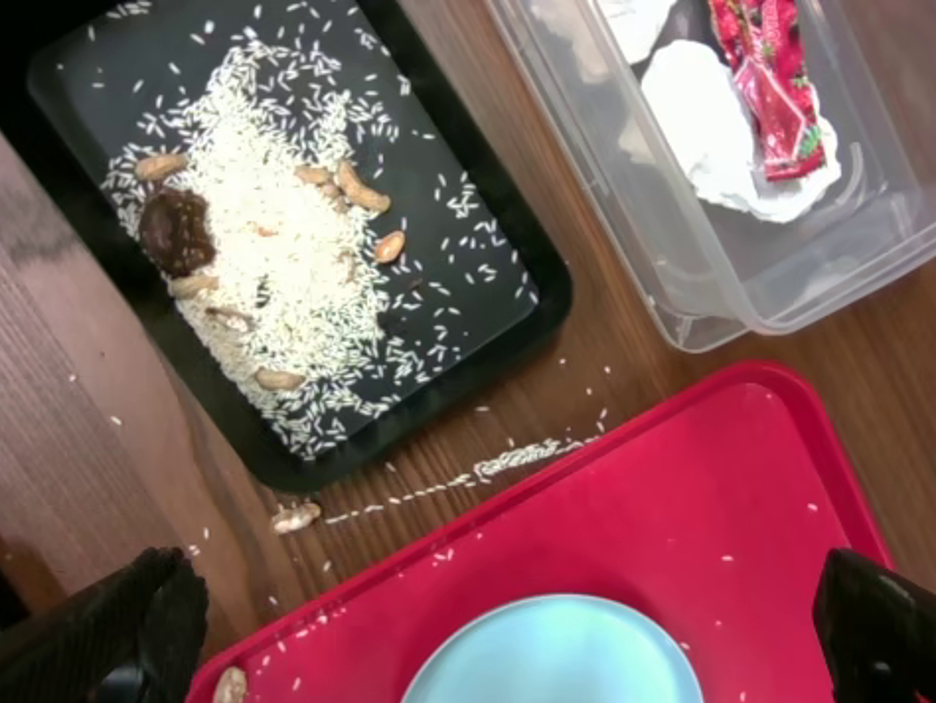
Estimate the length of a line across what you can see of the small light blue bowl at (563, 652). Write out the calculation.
Real size ≈ 15.0 cm
Edge pixels: (435, 652), (682, 652)
Size in pixels = 682 - 435 = 247 px
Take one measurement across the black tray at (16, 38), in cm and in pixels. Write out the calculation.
Real size ≈ 19.4 cm
Edge pixels: (111, 276), (424, 48)
Size in pixels = sqrt((424 - 111)^2 + (276 - 48)^2) = 387 px
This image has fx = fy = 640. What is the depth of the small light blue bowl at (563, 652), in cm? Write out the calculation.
Depth = focal length * real size / size in pixels = 640 * 15.0 / 247 = 38.9 cm
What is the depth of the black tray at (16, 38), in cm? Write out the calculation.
Depth = focal length * real size / size in pixels = 640 * 19.4 / 387 = 32.1 cm
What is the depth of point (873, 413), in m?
0.41
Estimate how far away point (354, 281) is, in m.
0.35
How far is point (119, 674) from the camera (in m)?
0.08
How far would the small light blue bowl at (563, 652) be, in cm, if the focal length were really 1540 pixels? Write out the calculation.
Depth = focal length * real size / size in pixels = 1540 * 15.0 / 247 = 93.5 cm
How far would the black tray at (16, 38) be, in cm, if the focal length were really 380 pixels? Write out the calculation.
Depth = focal length * real size / size in pixels = 380 * 19.4 / 387 = 19.0 cm
